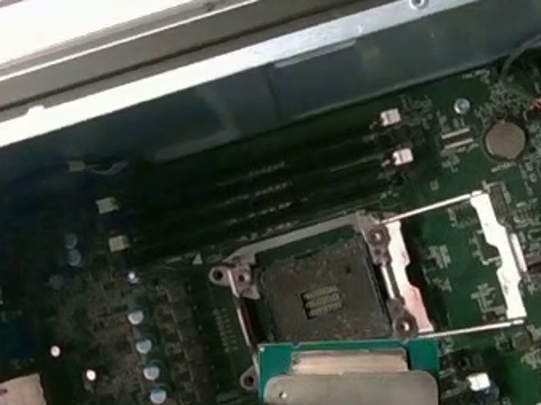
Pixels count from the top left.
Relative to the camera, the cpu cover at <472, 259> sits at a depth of 32.0 centimetres.
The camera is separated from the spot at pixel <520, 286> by 31.6 centimetres.
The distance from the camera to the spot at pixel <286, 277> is 32.5 centimetres.
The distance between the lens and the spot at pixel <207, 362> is 32.8 centimetres.
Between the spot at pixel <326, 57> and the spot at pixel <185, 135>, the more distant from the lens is the spot at pixel <185, 135>.
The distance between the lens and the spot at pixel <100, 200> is 32.4 centimetres.
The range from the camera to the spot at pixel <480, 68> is 32.4 centimetres.
